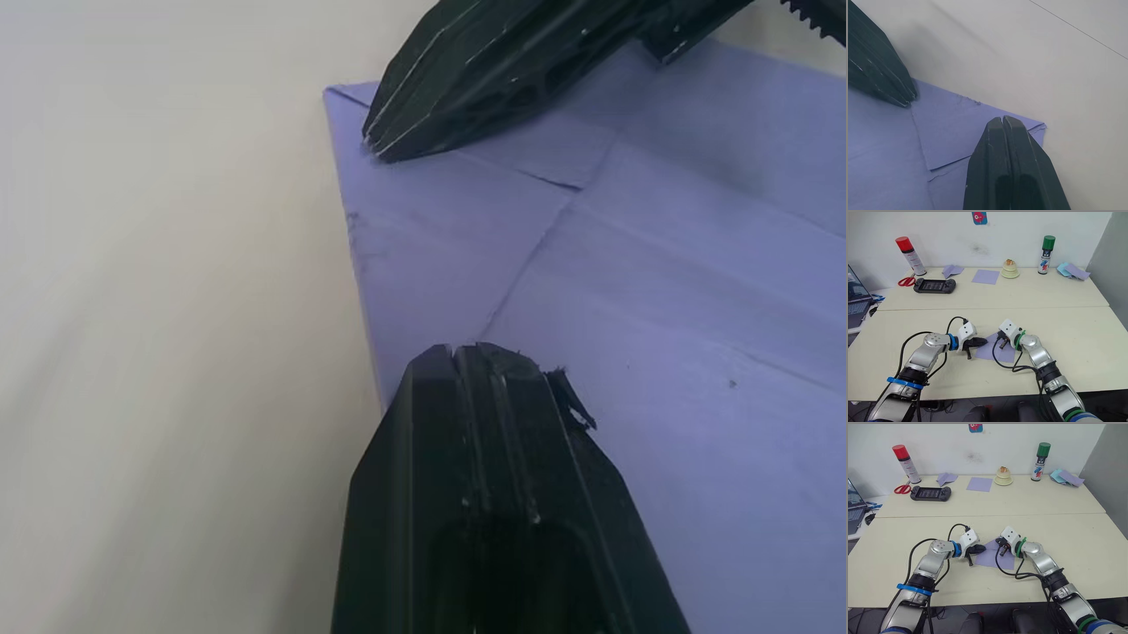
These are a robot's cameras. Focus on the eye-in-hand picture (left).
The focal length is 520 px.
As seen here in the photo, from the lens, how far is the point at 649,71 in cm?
13.5

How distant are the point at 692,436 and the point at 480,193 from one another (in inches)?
2.58

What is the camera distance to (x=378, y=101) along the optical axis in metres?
0.120

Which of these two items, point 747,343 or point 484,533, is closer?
point 484,533

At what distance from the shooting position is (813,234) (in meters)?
0.113

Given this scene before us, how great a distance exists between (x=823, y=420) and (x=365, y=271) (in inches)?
3.61

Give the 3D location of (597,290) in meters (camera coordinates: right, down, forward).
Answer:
(0.036, -0.005, 0.108)

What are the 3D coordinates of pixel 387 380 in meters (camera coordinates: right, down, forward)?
(-0.007, 0.013, 0.101)

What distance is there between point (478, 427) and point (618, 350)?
0.160ft

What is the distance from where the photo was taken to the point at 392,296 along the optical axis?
10.6cm

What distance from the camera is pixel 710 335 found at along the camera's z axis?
0.102 m

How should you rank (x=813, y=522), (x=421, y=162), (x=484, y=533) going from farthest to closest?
1. (x=421, y=162)
2. (x=813, y=522)
3. (x=484, y=533)

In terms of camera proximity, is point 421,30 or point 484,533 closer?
point 484,533

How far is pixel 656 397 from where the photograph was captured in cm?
9.7

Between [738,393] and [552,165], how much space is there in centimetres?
6.3

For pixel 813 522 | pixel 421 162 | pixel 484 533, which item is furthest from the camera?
pixel 421 162

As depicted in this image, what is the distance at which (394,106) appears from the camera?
0.118 metres

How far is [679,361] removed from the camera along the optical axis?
100 mm

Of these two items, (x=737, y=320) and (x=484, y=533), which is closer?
(x=484, y=533)

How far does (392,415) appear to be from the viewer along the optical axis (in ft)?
0.240

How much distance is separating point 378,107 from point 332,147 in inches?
0.75

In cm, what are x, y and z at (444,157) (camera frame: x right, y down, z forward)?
(0.5, -3.7, 12.3)
